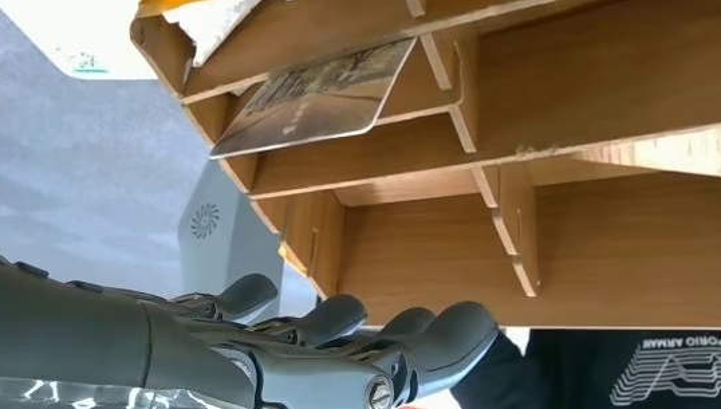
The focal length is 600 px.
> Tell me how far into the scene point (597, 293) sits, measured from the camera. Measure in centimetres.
roughly 24.3cm
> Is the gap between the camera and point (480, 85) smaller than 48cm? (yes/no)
yes
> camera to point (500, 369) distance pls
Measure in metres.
roughly 0.773m
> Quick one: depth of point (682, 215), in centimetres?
roughly 23.9cm
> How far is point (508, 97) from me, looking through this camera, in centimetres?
roughly 20.5cm
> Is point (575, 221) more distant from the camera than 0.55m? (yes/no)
no
